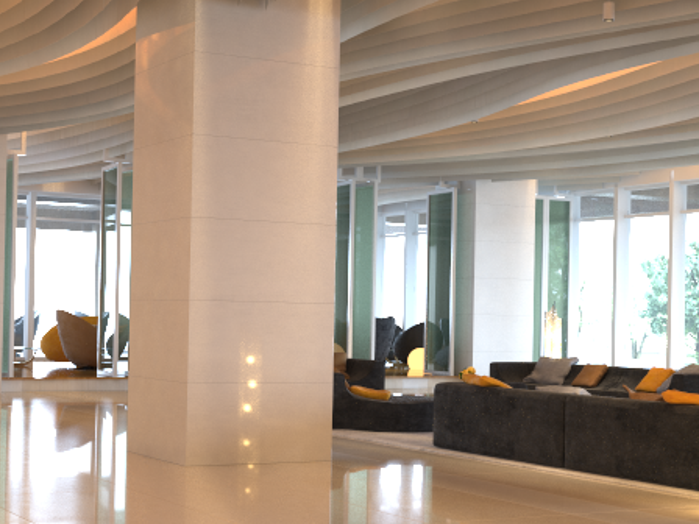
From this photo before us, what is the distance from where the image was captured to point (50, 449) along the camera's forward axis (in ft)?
37.4

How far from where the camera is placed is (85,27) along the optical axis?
1230 centimetres

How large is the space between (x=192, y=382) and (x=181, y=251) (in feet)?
3.29

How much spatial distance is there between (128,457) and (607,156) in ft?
37.2

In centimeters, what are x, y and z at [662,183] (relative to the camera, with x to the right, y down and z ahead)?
(521, -131, 2309)

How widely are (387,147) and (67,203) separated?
31.4 ft

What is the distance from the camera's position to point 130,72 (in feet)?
48.6

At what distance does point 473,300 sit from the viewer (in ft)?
76.4

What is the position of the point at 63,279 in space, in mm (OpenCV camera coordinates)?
(-5724, 364, 27678)

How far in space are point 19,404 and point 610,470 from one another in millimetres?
9077

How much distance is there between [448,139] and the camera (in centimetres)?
1969

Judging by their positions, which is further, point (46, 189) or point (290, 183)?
point (46, 189)

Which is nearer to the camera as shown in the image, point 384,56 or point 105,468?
point 105,468

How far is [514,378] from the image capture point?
61.1ft

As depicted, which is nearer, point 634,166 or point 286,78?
point 286,78

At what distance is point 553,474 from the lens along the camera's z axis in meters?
10.3

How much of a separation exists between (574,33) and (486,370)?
12.4m

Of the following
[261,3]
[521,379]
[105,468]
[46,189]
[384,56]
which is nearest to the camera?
[105,468]

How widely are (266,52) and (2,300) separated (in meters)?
9.78

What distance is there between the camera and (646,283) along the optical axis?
77.0 ft

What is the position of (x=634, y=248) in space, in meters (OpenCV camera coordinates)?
(4.90, -0.22, 23.80)

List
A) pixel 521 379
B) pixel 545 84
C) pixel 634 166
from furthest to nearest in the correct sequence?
pixel 634 166
pixel 521 379
pixel 545 84

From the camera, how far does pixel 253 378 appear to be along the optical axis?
1063 centimetres
